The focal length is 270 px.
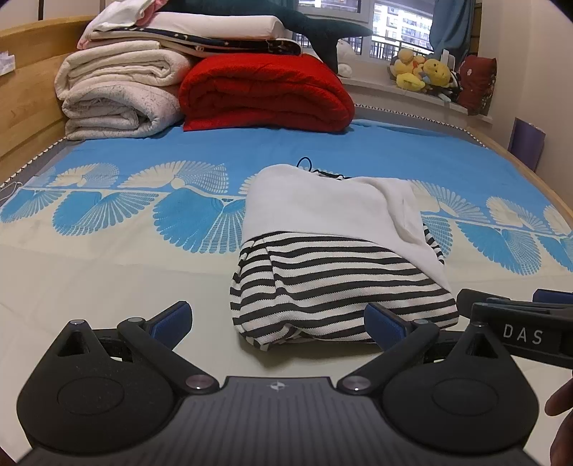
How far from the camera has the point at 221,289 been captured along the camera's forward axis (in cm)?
32.0

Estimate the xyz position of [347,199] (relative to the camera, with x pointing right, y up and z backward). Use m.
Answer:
(0.089, 0.053, -0.346)

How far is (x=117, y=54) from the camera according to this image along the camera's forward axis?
0.653 m

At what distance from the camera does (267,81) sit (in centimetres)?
69.6

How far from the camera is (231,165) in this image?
0.611 m

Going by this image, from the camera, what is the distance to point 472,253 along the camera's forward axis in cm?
39.8

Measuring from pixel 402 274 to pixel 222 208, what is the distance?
0.325 m

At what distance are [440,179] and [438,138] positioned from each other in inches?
17.85

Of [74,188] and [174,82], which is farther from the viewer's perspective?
[174,82]

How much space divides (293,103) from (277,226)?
61.1 cm

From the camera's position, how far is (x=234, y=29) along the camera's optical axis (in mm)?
674

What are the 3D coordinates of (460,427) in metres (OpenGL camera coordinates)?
(0.039, -0.040, -0.037)

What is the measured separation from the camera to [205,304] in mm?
300

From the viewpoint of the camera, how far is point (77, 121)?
0.753 meters

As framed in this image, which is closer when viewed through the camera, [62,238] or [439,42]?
[62,238]

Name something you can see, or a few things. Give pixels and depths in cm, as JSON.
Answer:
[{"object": "red quilt", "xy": [265, 93], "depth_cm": 72.6}, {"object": "folded small garment", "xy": [336, 251], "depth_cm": 28.0}, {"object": "shark plush", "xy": [322, 28], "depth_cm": 72.9}]

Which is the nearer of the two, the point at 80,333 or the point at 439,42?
the point at 80,333

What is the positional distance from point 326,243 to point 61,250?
17.89 inches
